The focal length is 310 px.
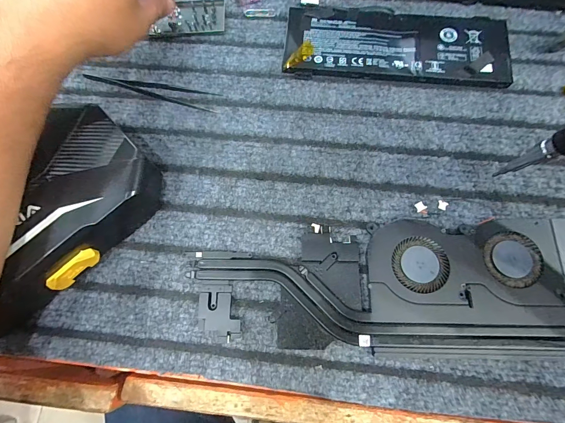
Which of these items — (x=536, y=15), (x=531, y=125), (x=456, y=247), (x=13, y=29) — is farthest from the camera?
(x=536, y=15)

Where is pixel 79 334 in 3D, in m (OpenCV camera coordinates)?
(-0.155, 0.094, 0.230)

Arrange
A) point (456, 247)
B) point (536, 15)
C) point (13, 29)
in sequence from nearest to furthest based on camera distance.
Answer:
point (13, 29) → point (456, 247) → point (536, 15)

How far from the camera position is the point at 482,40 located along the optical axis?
0.293m

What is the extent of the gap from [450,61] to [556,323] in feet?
0.754

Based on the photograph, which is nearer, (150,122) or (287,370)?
(287,370)

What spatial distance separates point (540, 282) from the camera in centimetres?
22.8

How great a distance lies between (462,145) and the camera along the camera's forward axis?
0.273 metres

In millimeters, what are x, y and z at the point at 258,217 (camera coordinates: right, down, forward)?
(-20, 5, 256)

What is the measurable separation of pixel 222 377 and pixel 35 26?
25.8 centimetres

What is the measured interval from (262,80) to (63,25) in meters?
0.158

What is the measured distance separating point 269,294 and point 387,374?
0.102 meters

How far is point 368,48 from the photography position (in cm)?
29.5

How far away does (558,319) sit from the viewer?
219 millimetres

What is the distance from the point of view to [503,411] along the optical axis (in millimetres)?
213

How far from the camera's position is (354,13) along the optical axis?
30.7 centimetres

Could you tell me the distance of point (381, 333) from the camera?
0.718 feet

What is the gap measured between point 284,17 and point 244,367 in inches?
12.98

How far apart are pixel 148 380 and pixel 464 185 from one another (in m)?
0.295

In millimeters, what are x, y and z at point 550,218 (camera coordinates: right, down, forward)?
(213, 6, 247)

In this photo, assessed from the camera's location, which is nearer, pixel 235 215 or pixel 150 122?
pixel 235 215

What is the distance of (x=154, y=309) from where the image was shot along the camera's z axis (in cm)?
23.5

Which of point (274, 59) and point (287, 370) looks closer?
point (287, 370)
